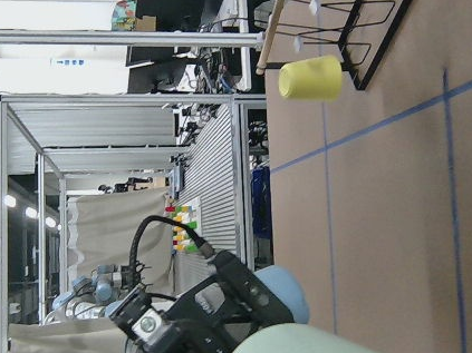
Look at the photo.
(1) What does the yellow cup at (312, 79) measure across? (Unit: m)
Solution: I'd estimate 0.065 m.
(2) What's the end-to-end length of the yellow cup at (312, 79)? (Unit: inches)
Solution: It's 3.9 in long.
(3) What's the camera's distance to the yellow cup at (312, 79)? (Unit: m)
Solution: Somewhere near 0.831 m.
